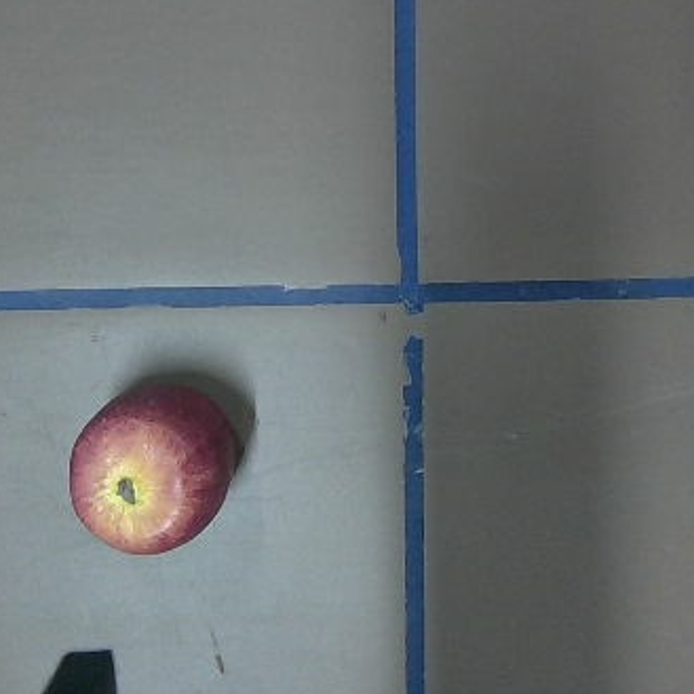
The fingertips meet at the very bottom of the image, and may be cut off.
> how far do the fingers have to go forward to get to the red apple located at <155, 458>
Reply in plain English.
About 27.3 cm along the axis.
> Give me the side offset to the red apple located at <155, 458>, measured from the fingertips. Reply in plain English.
That's 9.4 cm left.
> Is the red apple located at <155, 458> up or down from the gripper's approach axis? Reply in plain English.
The gripper should go down.
